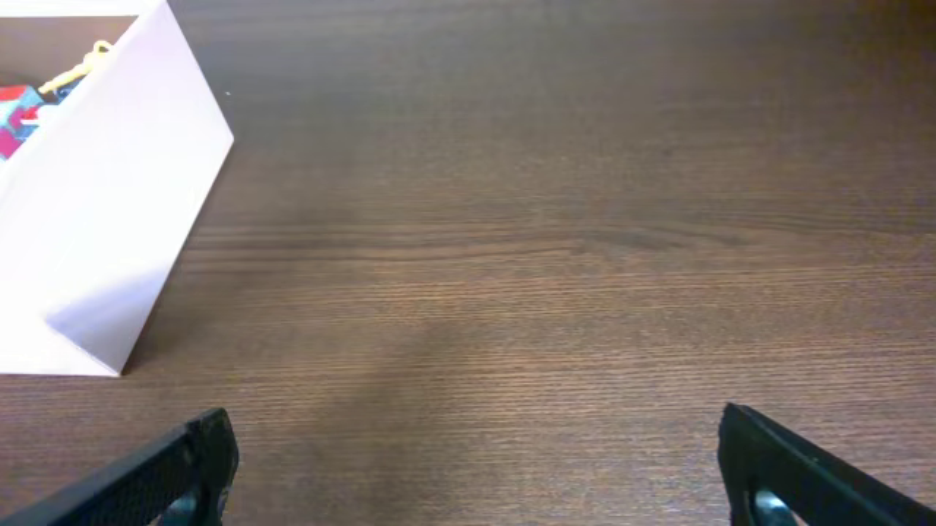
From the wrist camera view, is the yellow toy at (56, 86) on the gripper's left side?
yes
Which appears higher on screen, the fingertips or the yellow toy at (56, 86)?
the yellow toy at (56, 86)
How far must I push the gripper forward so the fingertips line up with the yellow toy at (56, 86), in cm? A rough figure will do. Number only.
20
